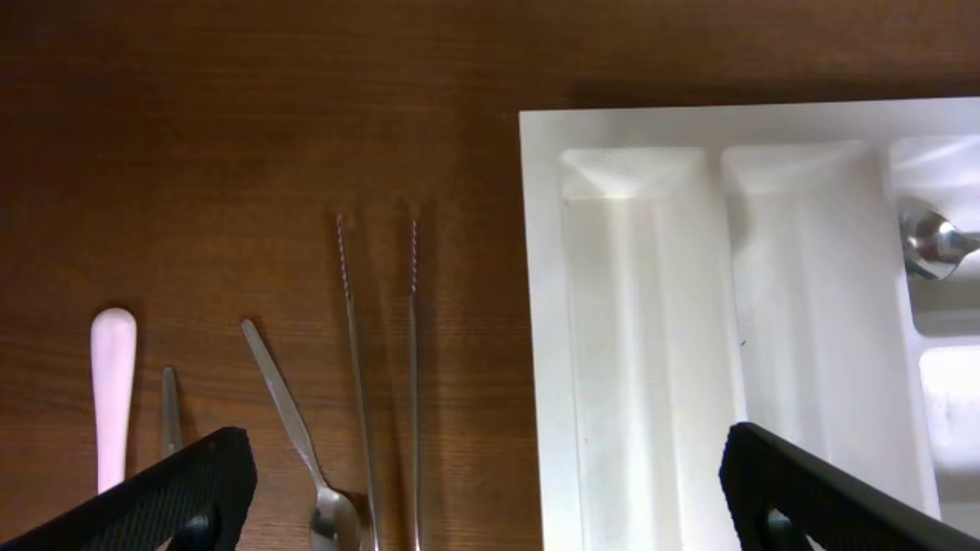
[request] If y coordinates were measured upward from the bottom edge of the photo, which of the thin utensil located at x=348, y=293 or the spoon located at x=345, y=522 would have the smaller y?
[reply] the spoon
[request] If the thin utensil located at x=348, y=293 were removed, would the number of items to the left of the gripper, from the camera's view, go down?
[reply] yes
[request] If the photo is revealed on screen with a downward wipe, which of the spoon located at x=345, y=522 or the thin utensil located at x=348, y=293 shows up first?
[reply] the thin utensil
